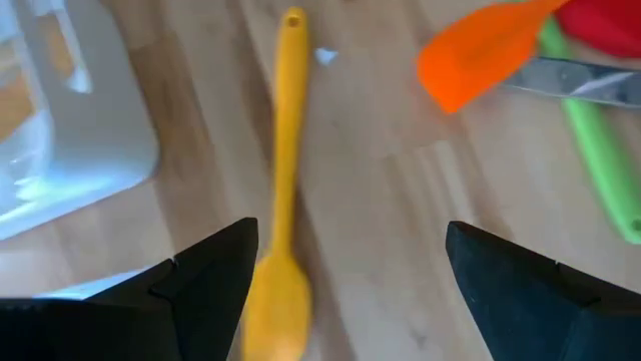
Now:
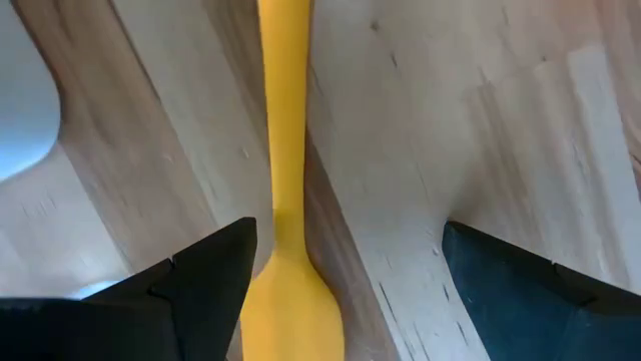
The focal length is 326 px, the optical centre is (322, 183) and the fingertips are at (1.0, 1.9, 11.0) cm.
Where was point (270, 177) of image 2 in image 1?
[273, 201]
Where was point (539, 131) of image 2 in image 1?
[421, 182]
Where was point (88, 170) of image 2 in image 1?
[165, 197]
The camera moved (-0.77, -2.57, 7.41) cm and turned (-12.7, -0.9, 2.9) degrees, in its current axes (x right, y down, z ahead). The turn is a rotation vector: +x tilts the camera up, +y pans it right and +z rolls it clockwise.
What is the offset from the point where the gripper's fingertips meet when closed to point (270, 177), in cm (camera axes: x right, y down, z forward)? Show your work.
Match in image 1: (273, 201)
Lens distortion: small
With the camera's turn undone = (273, 201) rotated by (12.7, 0.9, -2.9) degrees = (277, 131)
Shift in y = 131 - 177 = -46 px
Pixels from centre = 131 - 183 = -52 px
Depth = (focal length * move down - pixels from centre * move ahead) / shift = (326 * (-2.57) - (-52) * 7.41) / (-46) = (-837.82 - (-385.32)) / (-46) = -452.5 / (-46) = 9.8 cm
Right of the camera = (x - centre x) * depth / focal length = (270 - 322) * 9.8 / 326 = -1.6 cm
Down from the camera = (y - centre y) * depth / focal length = (177 - 183) * 9.8 / 326 = -0.2 cm
From the fingertips = (right, down, depth) - fingertips = (-1.6, -0.2, 9.8) - (1.0, 1.9, 11.0) = (-2.6, -2.1, -1.2) cm
Is that point where the fingertips would close? no
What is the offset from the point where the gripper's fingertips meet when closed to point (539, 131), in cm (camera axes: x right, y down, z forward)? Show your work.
Match in image 1: (421, 182)
Lens distortion: small
With the camera's turn undone = (421, 182) rotated by (12.7, 0.9, -2.9) degrees = (427, 103)
Shift in x = 427 - 539 = -112 px
Pixels from centre = 427 - 322 = 105 px
Depth = (focal length * move right - pixels from centre * move ahead) / shift = (326 * (-0.77) - 105 * 7.41) / (-112) = (-251.02 - 778.05) / (-112) = -1029.07 / (-112) = 9.2 cm
Right of the camera = (x - centre x) * depth / focal length = (539 - 322) * 9.2 / 326 = 6.1 cm
Down from the camera = (y - centre y) * depth / focal length = (131 - 183) * 9.2 / 326 = -1.5 cm
From the fingertips = (right, down, depth) - fingertips = (6.1, -1.5, 9.2) - (1.0, 1.9, 11.0) = (5.1, -3.4, -1.8) cm
Is that point where the fingertips would close? no
